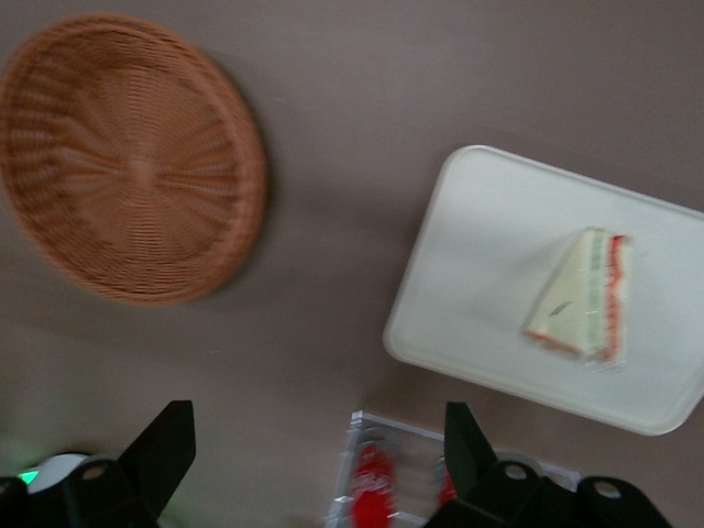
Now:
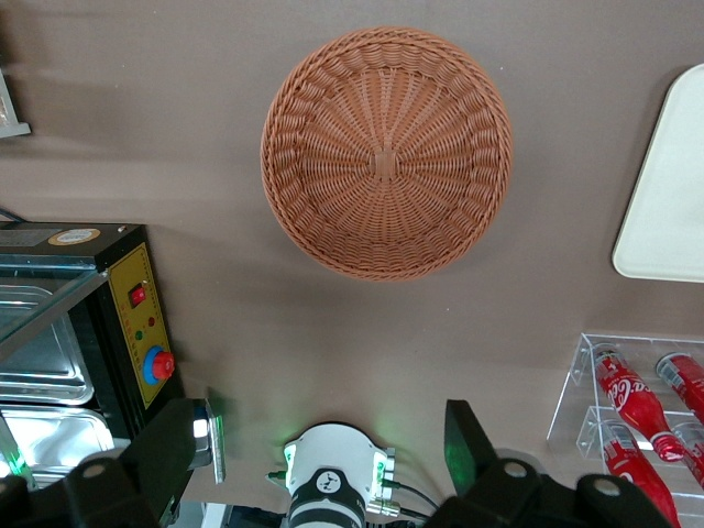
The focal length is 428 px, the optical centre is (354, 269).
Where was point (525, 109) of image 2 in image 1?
[301, 149]
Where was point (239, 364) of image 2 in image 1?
out of view
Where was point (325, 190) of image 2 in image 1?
[81, 187]
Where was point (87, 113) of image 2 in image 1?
out of view
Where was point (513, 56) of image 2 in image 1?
[290, 89]
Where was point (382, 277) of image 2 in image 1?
[117, 297]
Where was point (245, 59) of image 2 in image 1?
[0, 18]
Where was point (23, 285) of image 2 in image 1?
out of view
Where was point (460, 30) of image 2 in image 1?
[236, 47]
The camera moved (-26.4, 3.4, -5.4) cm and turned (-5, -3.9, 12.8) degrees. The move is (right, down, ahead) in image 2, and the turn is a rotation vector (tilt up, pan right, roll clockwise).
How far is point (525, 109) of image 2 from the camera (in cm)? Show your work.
Match in image 1: (301, 149)
Lens distortion: small
With the camera's turn undone = (301, 149) rotated by (5, 3.9, -12.8) degrees = (299, 121)
Shift in x = 299 - 525 = -226 px
Pixels from centre = 299 - 354 = -55 px
Depth = (focal length * move right - pixels from centre * move ahead) / shift = (428 * (-26.4) - (-55) * (-5.4)) / (-226) = (-11299.2 - 297) / (-226) = -11596.2 / (-226) = 51.3 cm
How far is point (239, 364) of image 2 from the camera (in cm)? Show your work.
Match in image 1: out of view, so can't triangulate
Depth by eye ~ 71.6 cm
